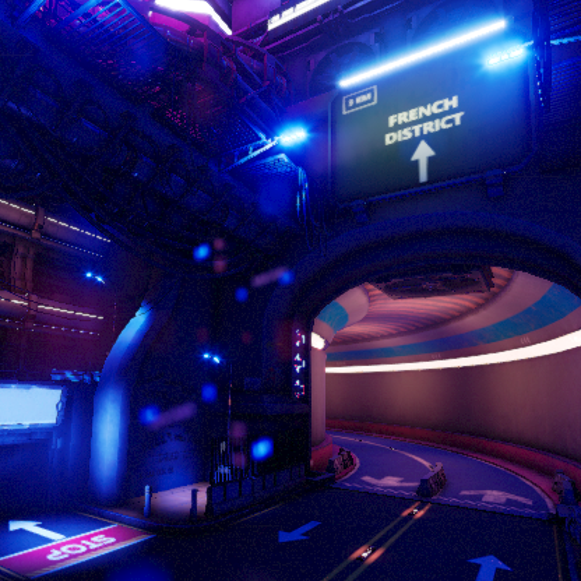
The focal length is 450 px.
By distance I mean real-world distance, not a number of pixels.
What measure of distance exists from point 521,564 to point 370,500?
25.0 ft

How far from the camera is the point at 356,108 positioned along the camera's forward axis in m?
21.4

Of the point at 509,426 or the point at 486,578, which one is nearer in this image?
the point at 486,578

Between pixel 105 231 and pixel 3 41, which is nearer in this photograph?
pixel 3 41

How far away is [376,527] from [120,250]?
19.5m

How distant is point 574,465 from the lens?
2532 centimetres

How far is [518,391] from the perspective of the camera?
1405 inches

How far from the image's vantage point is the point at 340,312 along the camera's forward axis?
101ft

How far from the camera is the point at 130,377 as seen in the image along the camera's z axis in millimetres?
17189

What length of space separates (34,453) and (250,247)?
41.4 ft

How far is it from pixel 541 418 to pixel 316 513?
21.6m

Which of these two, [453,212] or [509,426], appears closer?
[453,212]

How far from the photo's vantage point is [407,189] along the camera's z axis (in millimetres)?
19566

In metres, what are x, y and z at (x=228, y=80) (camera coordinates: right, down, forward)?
(-2.71, -8.55, 19.25)

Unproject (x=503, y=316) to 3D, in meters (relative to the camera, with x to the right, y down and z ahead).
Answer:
(14.66, 2.06, 33.92)

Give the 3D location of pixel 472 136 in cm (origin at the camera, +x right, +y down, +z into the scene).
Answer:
(671, -571, 1888)

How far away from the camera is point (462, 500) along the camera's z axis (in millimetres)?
21187

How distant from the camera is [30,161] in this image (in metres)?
11.5

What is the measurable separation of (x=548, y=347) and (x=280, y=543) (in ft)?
84.8

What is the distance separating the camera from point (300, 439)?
22153 millimetres

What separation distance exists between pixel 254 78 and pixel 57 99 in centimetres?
1103

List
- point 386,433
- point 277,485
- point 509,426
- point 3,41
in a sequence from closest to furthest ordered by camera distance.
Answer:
point 3,41 → point 277,485 → point 509,426 → point 386,433

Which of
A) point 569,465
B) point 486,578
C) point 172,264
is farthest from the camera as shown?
point 569,465
